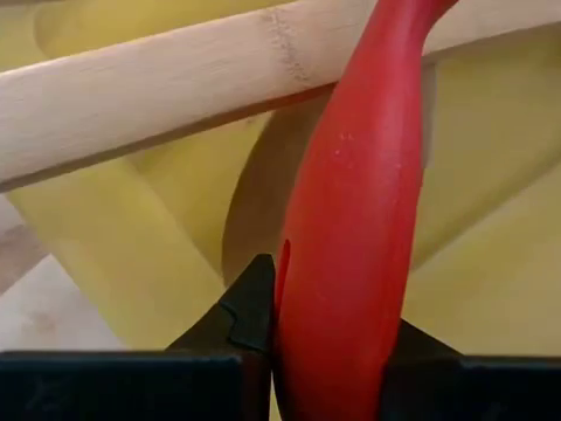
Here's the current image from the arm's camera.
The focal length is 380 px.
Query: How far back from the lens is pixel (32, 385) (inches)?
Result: 1.3
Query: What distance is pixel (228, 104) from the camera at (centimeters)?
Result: 8.5
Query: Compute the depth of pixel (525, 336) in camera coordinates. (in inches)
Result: 5.8
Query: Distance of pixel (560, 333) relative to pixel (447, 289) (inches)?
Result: 1.7
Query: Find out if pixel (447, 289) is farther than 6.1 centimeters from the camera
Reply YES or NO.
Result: YES.
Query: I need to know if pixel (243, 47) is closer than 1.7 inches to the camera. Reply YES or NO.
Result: NO.
